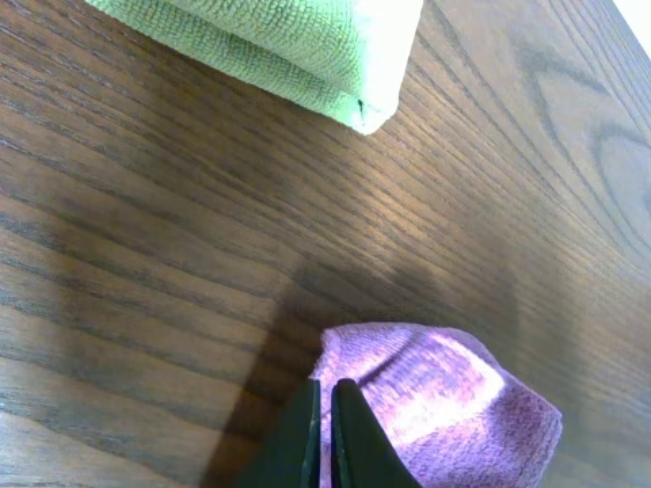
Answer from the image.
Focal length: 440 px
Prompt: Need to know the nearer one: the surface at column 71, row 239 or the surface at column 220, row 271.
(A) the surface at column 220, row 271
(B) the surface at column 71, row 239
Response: B

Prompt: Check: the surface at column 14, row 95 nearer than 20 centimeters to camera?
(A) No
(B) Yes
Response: B

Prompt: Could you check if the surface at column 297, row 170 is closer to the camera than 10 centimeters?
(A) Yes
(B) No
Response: B

